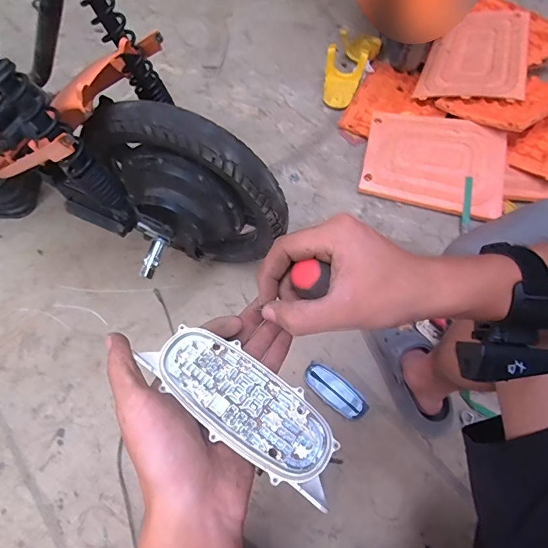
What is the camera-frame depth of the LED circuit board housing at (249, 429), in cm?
25.9
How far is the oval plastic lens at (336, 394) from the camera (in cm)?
75.1
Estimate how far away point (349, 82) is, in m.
1.13
